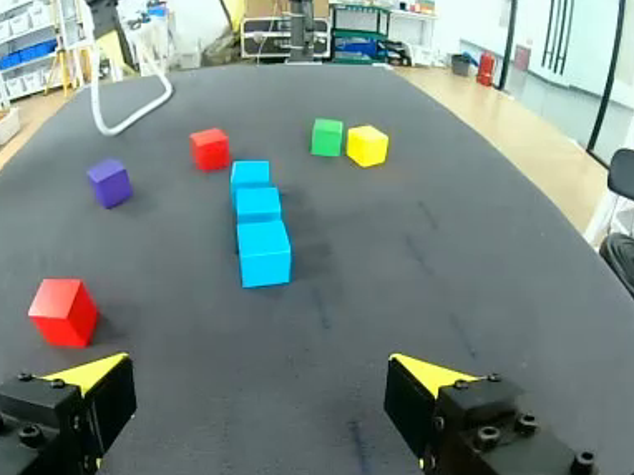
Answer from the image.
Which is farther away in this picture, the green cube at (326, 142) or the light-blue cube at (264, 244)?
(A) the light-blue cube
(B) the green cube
B
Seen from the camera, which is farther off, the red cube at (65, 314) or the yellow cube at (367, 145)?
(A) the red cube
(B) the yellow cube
B
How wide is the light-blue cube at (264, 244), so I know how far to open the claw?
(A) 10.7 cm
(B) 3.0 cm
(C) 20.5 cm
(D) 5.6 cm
B
